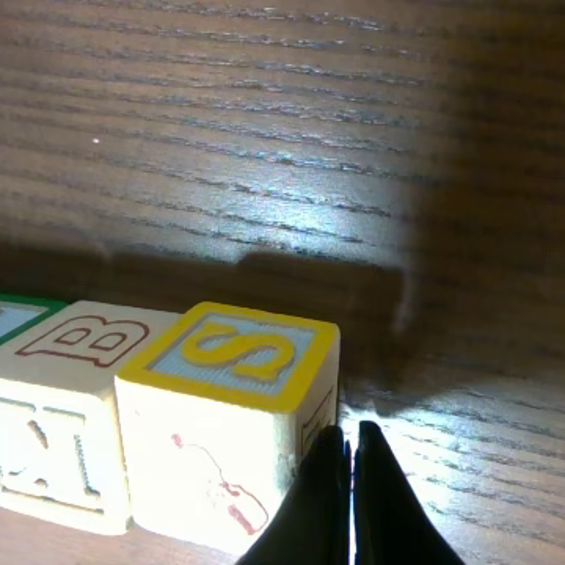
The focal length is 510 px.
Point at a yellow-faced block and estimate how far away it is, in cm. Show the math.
Pixel: (226, 390)
Edge pixels: (119, 409), (309, 442)
Size in the image = sqrt((309 - 119)^2 + (442 - 409)^2) = 193 px
Physical size: about 3.0 cm
Depth = focal length * physical size / size in the image = 510 * 3.0 / 193 = 7.9 cm
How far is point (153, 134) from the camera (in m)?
0.093
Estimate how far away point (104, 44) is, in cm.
8.9
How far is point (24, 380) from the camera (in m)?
0.082
